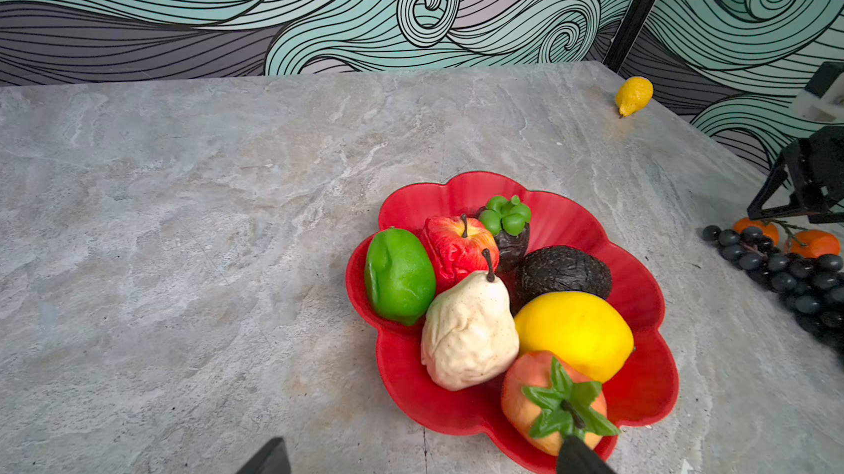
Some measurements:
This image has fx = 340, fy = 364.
From the jaws, the red fruit bowl at (640, 395) is off to the right as seen in the photo.
From the camera's view, the strawberry at (553, 400) is located, with respect to the hand, on the right.
